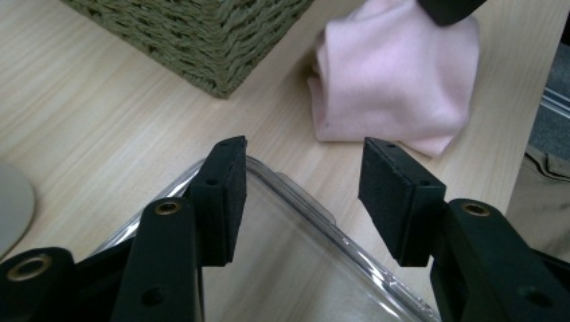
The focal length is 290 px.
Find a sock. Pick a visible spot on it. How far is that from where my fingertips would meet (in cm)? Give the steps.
Where the fingertips would meet: pixel (311, 177), depth: about 11.2 cm
Sock: pixel (397, 81), depth: about 14.3 cm
Forward = object depth - fingertip depth = 14.3 - 11.2 = 3.1 cm
Right of the fingertips: about 4.5 cm
Down from the fingertips: about -4.6 cm
Distance = sqrt(forward^2 + right^2 + down^2) = sqrt(3.1^2 + 4.5^2 + (-4.6)^2) = 7.1 cm
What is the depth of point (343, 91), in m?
0.145
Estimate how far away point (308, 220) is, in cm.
15.6
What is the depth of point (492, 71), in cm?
21.3
